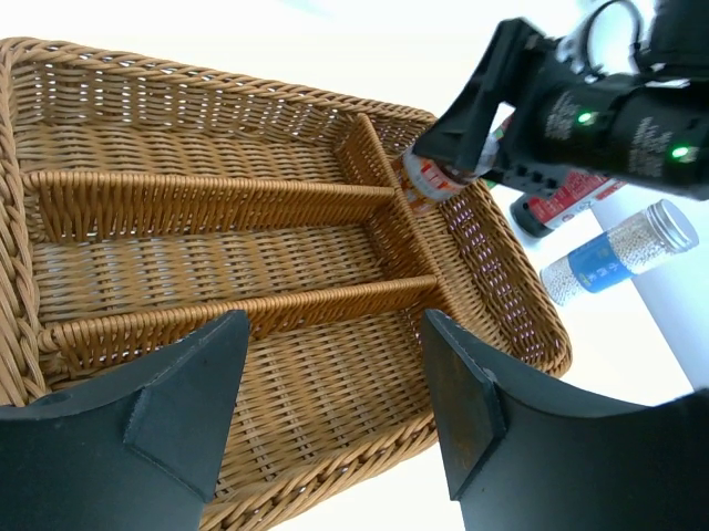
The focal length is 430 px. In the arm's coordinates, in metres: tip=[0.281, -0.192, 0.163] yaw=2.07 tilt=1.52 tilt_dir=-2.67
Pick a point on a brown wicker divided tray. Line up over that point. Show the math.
Brown wicker divided tray: pixel (175, 194)
Spot straight below the gripper: (213, 425)
Gap right in the picture ≈ -0.059 m
Gap up in the picture ≈ 0.114 m
Picture right, in the arm's axes = (cos(yaw), sin(yaw)) = (cos(2.07), sin(2.07)) = (-0.479, 0.878)
Picture up, in the arm's axes = (-sin(yaw), cos(yaw)) = (-0.878, -0.479)
Move = gap right × picture right + gap up × picture up = -0.059 × (-0.479, 0.878) + 0.114 × (-0.878, -0.479) = (-0.072, -0.106) m
New position = tip + move = (0.281, -0.192) + (-0.072, -0.106) = (0.209, -0.298) m
Distance to move = √((-0.072)² + (-0.106)²) = 0.128 m
Lined up already (within 0.02 m)? 0.128 ≥ 0.02, so no
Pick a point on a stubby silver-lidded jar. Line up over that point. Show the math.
Stubby silver-lidded jar: pixel (658, 232)
Spot straight below the gripper: (213, 425)
Gap right in the picture ≈ 0.364 m
Gap up in the picture ≈ 0.207 m
Picture right, in the arm's axes = (cos(yaw), sin(yaw)) = (cos(2.07), sin(2.07)) = (-0.479, 0.878)
Picture up, in the arm's axes = (-sin(yaw), cos(yaw)) = (-0.878, -0.479)
Move = gap right × picture right + gap up × picture up = 0.364 × (-0.479, 0.878) + 0.207 × (-0.878, -0.479) = (-0.356, 0.220) m
New position = tip + move = (0.281, -0.192) + (-0.356, 0.220) = (-0.075, 0.028) m
Distance to move = √((-0.356)² + 0.220²) = 0.418 m
Lined up already (within 0.02 m)? 0.418 ≥ 0.02, so no
